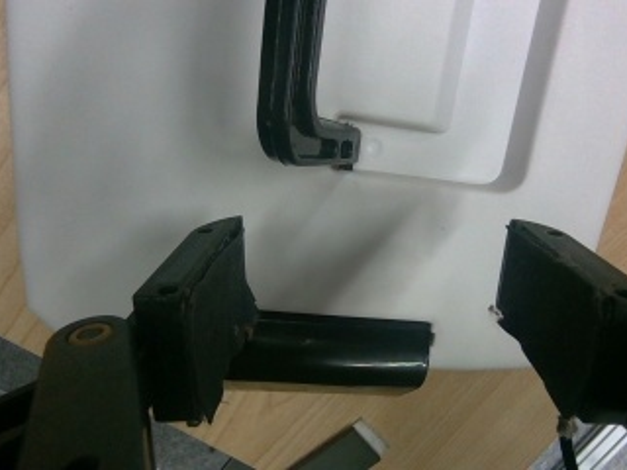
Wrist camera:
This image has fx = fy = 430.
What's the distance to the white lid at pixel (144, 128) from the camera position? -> 11.8 cm.
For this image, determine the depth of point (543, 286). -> 8.1 cm.
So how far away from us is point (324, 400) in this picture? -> 16.6 cm.
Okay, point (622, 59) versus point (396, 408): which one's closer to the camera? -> Point (622, 59).
